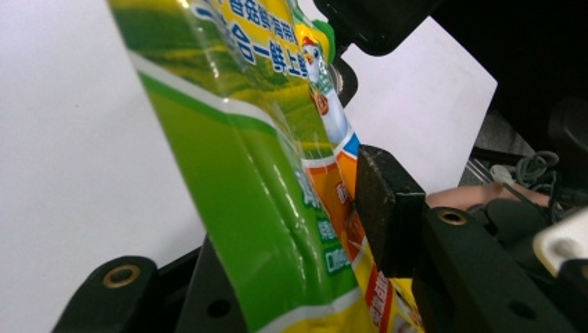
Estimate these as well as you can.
* **the surface at (58, 314) range from camera:** 17.8cm
* **the surface at (527, 310) depth estimate:** 5.1cm
* **the surface at (376, 67) camera range:** 34.9cm
* **measured depth of the surface at (33, 124):** 20.4cm
* **farther one between the surface at (3, 121) and the surface at (400, 128):** the surface at (400, 128)
* **the surface at (110, 32) depth value:** 24.4cm
